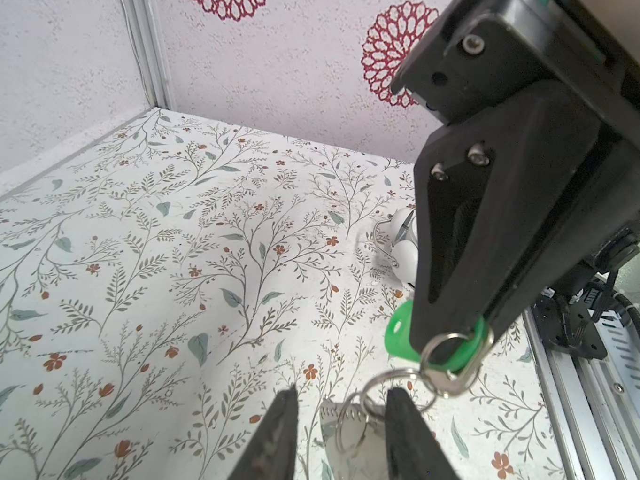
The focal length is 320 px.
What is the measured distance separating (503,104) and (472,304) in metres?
0.06

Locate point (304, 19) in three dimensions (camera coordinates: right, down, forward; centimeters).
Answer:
(-2.9, -39.0, 58.0)

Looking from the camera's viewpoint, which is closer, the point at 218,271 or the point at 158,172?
the point at 218,271

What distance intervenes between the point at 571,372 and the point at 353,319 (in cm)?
25.0

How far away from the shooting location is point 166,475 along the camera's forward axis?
0.26 meters

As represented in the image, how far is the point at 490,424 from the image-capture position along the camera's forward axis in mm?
296

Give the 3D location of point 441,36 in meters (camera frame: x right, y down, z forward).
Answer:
(0.040, -0.062, 0.097)

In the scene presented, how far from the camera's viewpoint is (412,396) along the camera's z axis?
31.0 cm

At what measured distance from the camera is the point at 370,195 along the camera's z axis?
0.54 m

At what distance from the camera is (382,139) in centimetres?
68.2

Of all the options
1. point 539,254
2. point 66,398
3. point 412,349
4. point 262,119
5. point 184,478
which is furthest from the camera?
point 262,119

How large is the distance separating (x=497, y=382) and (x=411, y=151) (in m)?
0.48

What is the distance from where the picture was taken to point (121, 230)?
0.44 m

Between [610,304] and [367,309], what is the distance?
13.34 inches

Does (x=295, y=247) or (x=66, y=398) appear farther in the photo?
(x=295, y=247)

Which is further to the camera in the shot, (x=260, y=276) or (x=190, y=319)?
(x=260, y=276)

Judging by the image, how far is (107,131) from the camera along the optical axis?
0.61 metres

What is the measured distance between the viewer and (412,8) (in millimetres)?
528

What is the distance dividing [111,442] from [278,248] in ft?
0.79

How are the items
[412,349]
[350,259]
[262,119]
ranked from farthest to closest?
[262,119] → [350,259] → [412,349]

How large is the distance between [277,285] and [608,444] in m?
0.37

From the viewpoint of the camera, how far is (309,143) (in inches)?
25.23

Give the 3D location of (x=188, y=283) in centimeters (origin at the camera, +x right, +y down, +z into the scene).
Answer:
(-15.3, 4.7, 38.7)
